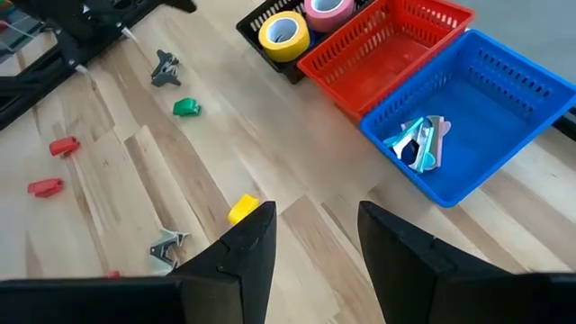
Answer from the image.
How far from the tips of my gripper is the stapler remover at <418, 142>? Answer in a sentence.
The distance from the fingertips to the stapler remover at <418, 142> is 218 mm.
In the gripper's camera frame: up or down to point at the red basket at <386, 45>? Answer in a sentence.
To line up on the red basket at <386, 45>, the camera view shows the gripper should go up.
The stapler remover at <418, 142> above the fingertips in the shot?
Yes.
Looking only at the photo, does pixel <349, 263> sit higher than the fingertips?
No.
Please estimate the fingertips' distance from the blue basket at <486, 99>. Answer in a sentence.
The blue basket at <486, 99> is located 298 mm from the end effector's fingertips.
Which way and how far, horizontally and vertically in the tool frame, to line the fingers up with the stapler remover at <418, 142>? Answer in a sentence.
To line the gripper up with the stapler remover at <418, 142> in its own frame, it should move 114 mm right and 28 mm down.
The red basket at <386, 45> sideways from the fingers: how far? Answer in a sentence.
In the left-right direction, the red basket at <386, 45> is displaced from the claw by 108 mm right.
